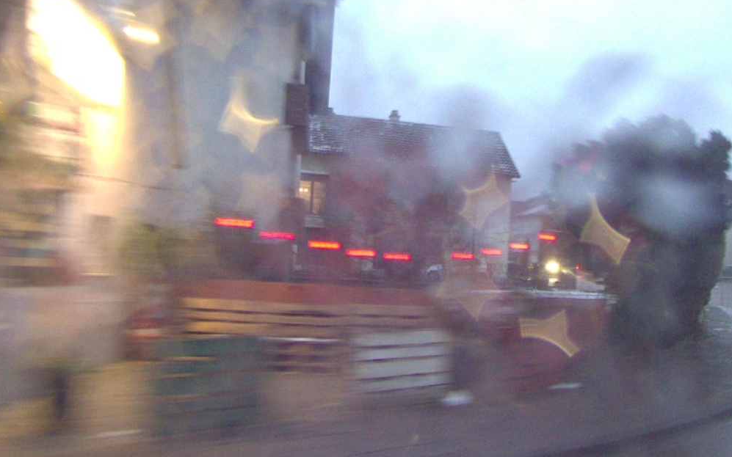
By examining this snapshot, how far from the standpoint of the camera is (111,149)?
374 inches

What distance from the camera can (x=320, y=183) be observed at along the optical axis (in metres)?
16.2

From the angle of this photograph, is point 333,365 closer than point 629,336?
Yes

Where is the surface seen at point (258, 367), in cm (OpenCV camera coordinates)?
(-103, 128, 688)

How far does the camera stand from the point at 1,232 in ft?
21.2

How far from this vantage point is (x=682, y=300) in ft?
41.1

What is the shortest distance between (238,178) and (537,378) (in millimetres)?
10655

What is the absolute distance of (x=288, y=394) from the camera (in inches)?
320

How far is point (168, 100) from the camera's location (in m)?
12.4

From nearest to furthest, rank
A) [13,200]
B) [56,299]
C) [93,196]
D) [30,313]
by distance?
[13,200] < [30,313] < [56,299] < [93,196]

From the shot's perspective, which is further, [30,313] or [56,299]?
[56,299]

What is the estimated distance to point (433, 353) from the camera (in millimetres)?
8215

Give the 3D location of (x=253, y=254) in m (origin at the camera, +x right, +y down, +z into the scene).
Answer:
(-2.44, 0.54, 15.82)

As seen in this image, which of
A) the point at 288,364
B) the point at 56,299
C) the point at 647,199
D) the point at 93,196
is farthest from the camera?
the point at 647,199

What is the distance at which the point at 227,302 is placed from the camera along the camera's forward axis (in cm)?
1047

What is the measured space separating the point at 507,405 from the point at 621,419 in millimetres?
1212

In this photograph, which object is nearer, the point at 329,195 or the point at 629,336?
the point at 629,336

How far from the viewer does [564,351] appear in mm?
10487

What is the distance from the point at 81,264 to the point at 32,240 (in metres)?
1.47

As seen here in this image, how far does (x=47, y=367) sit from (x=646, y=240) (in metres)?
9.39

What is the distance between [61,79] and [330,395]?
14.3 feet

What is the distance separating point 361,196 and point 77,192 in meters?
7.99

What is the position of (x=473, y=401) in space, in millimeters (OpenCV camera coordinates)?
(1263, 1933, 8272)
